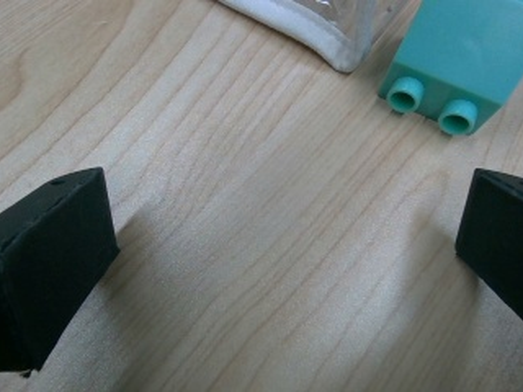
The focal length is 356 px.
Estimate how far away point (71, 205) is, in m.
0.07
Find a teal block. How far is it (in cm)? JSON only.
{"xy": [471, 56], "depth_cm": 9.3}
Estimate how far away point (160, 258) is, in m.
0.09
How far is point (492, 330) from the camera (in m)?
0.09
